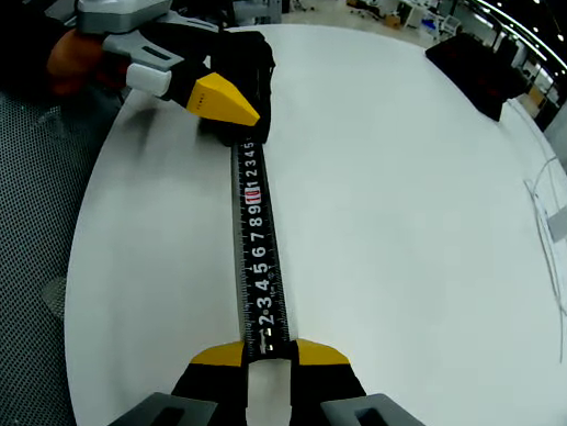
How much is the width of the tape measure? A rough figure will do.
Looks like 1in.

the depth at the tape measure? A rough figure will do.
Close to 4in.

